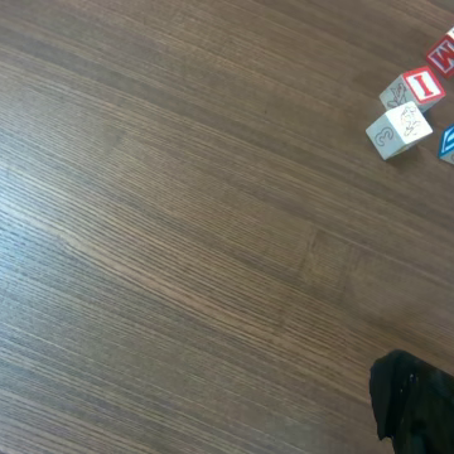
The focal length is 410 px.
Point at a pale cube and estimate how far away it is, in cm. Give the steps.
Position in the image: (399, 130)
Edges: (386, 111), (410, 147)
Size in the image = sqrt((410 - 386)^2 + (147 - 111)^2) = 43 px
Actual size ≈ 3.3 cm
Distance from the camera = focal length * actual size / size in the image = 410 * 3.3 / 43 = 31.5 cm
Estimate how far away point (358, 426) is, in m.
0.272
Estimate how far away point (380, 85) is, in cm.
36.4
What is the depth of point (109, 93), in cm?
31.9
